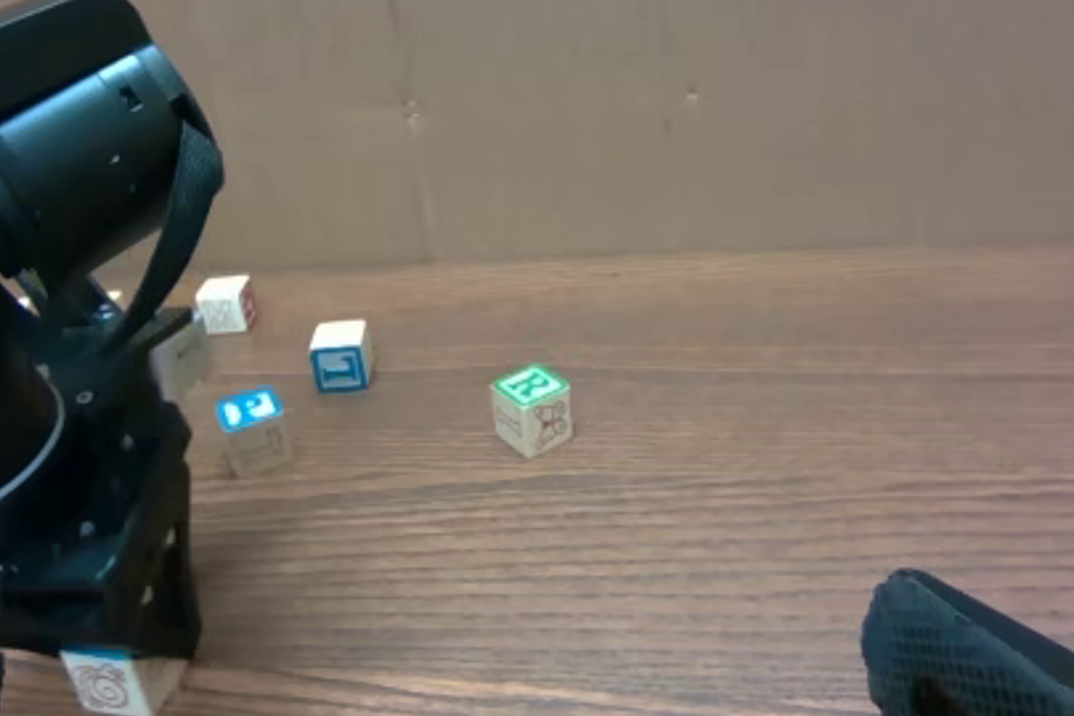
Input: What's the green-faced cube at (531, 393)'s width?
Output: About 1.5 inches.
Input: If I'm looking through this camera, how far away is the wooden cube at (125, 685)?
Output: I'd say 11.6 inches.
